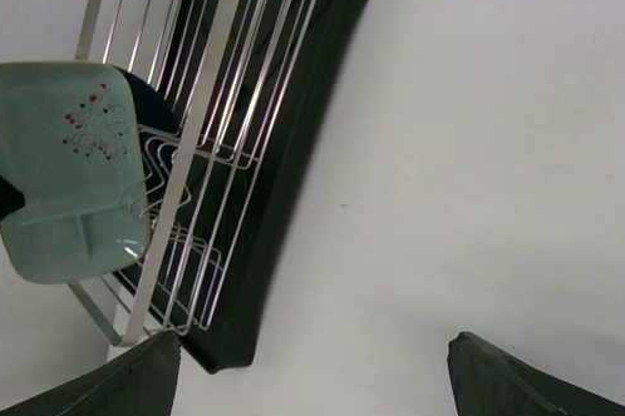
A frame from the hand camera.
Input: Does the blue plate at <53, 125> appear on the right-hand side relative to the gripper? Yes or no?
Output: No.
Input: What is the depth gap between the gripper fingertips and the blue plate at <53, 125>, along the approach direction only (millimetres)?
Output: Around 284 mm.
